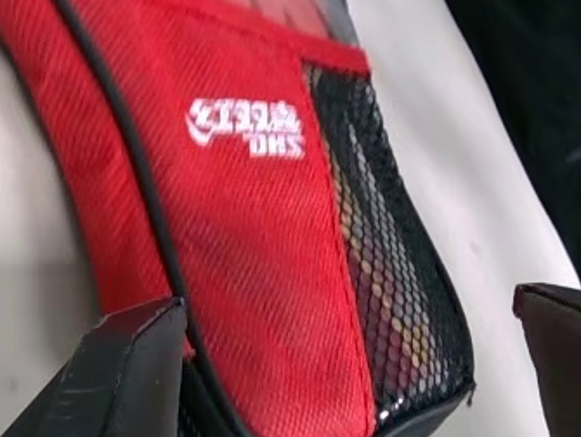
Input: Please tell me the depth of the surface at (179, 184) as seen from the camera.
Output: around 137 millimeters
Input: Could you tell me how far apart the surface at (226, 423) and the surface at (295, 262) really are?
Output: around 48 millimeters
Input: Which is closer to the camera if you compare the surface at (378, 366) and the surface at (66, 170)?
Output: the surface at (66, 170)
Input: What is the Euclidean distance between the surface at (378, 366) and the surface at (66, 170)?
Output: around 89 millimeters
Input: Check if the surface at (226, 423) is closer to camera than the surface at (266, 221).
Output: yes
